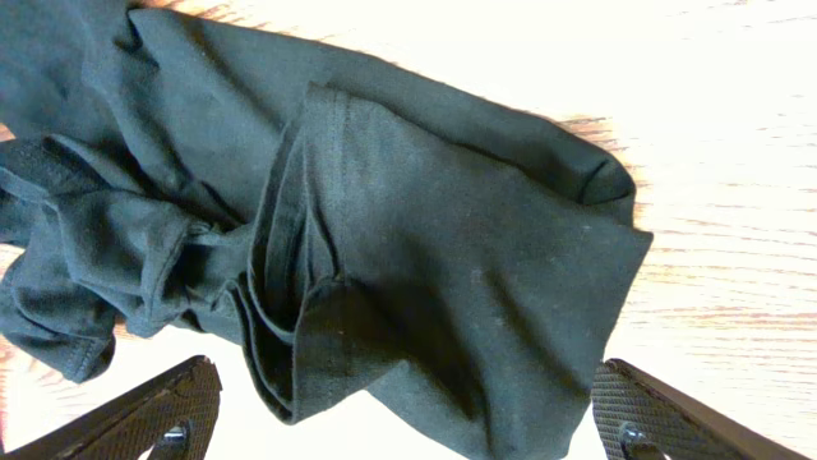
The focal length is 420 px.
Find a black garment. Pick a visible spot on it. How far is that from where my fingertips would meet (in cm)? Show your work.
Where the fingertips would meet: pixel (403, 380), depth ≈ 9.5 cm
Black garment: pixel (271, 196), depth ≈ 22.1 cm
Ahead = object depth - fingertip depth = 22.1 - 9.5 = 12.6 cm
Right of the fingertips ≈ -7.1 cm
Down from the fingertips ≈ -5.2 cm
Distance = √(ahead² + right² + down²) = √(12.6² + (-7.1)² + (-5.2)²) = 15.4 cm
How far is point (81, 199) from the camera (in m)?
0.242
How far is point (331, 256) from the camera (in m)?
0.219
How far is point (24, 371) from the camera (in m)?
0.398
